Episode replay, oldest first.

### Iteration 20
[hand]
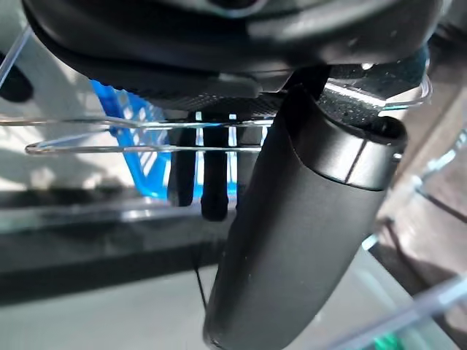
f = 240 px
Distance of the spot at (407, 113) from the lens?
38.7 inches
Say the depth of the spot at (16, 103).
20.7 inches
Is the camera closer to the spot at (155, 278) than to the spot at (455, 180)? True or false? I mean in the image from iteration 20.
true
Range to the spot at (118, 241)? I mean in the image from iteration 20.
25.2 inches

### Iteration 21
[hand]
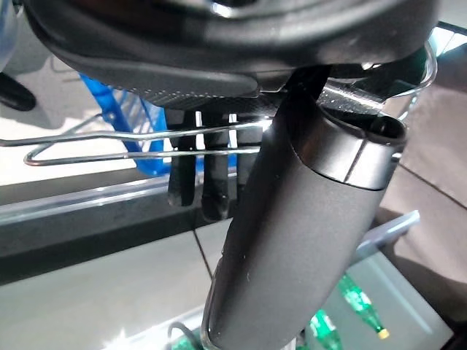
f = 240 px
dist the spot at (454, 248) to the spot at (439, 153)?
18.1 inches
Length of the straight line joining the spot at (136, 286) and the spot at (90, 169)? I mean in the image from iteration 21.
17.0 inches
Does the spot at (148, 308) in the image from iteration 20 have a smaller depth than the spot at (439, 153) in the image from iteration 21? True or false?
true
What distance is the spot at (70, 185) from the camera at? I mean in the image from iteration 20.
26.3 inches
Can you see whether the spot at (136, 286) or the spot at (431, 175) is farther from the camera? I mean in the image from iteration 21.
the spot at (431, 175)
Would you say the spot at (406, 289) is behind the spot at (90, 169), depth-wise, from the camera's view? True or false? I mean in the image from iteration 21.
true
